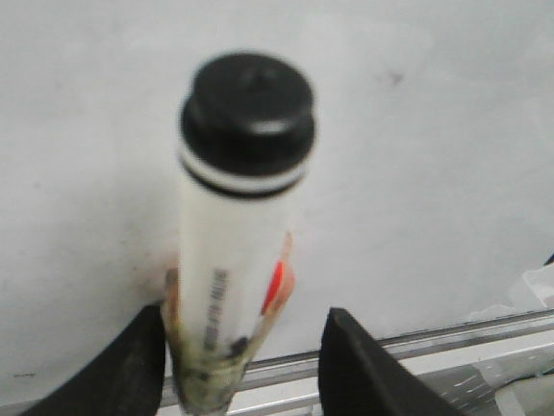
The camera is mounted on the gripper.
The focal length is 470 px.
How far does the TCP still need to travel forward to reach the level of the whiteboard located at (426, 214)?
Answer:
1.3 centimeters
With depth held fixed, what translation aligns the gripper with the whiteboard?
Answer:
4.5 centimeters to the right; 2.8 centimeters up
I need the distance from the fingertips to the marker.
Answer:
7.9 centimeters
